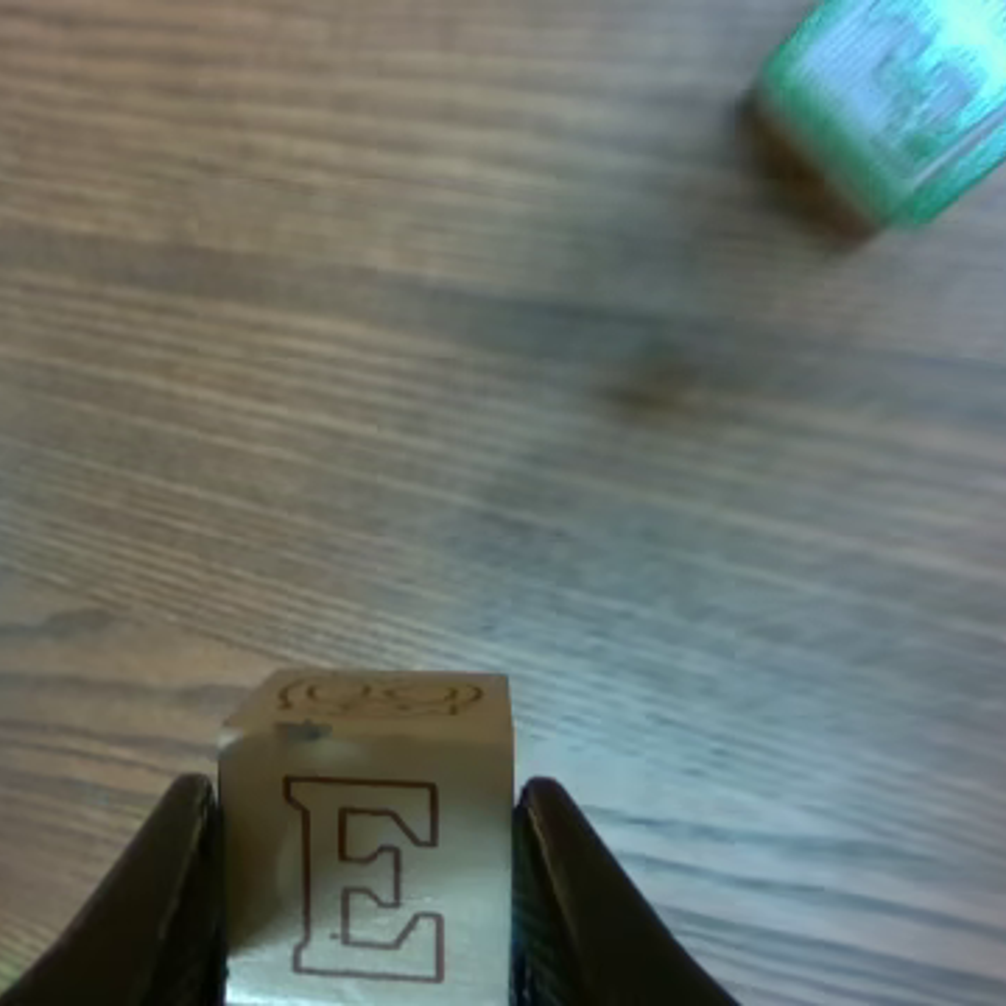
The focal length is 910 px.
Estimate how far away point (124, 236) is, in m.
0.195
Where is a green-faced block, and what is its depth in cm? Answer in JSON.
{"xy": [915, 85], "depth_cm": 10.9}
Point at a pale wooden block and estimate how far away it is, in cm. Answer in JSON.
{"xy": [367, 755], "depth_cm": 9.3}
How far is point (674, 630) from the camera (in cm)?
17.3
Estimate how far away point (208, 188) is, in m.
0.184
